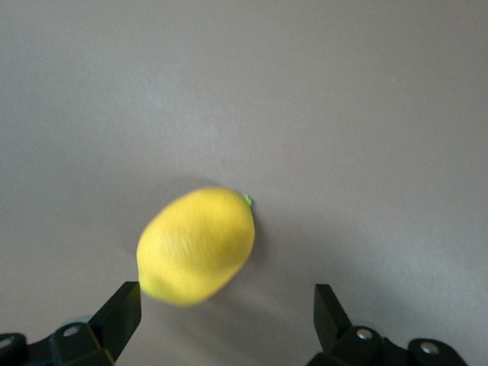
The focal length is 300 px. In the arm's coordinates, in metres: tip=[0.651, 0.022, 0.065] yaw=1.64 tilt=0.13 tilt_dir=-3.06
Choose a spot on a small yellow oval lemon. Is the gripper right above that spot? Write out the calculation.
Small yellow oval lemon: pixel (196, 246)
Spot straight below the gripper: (230, 282)
Gap right in the picture ≈ -0.019 m
Gap up in the picture ≈ 0.027 m
Picture right, in the arm's axes = (cos(yaw), sin(yaw)) = (cos(1.64), sin(1.64)) = (-0.069, 0.998)
Picture up, in the arm's axes = (-sin(yaw), cos(yaw)) = (-0.998, -0.069)
Move = gap right × picture right + gap up × picture up = -0.019 × (-0.069, 0.998) + 0.027 × (-0.998, -0.069) = (-0.026, -0.021) m
New position = tip + move = (0.651, 0.022) + (-0.026, -0.021) = (0.625, 0.001) m
Length of the move = √((-0.026)² + (-0.021)²) = 0.033 m
Lined up (within 0.02 m)? 0.033 ≥ 0.02, so no
